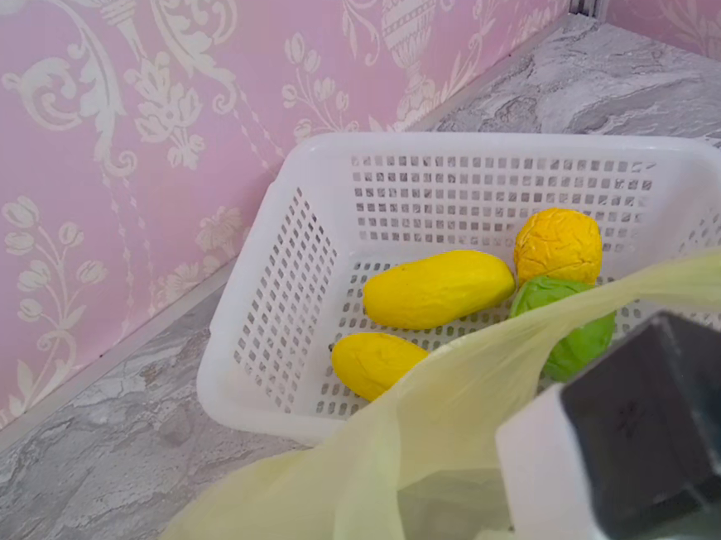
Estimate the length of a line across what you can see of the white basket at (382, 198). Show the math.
Physical size ≈ 36.0 cm
Edge pixels: (210, 336), (659, 138)
Size in pixels = √((659 - 210)² + (336 - 138)²) = 491 px
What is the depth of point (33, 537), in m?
0.419
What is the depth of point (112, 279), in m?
0.496
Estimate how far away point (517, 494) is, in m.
0.106
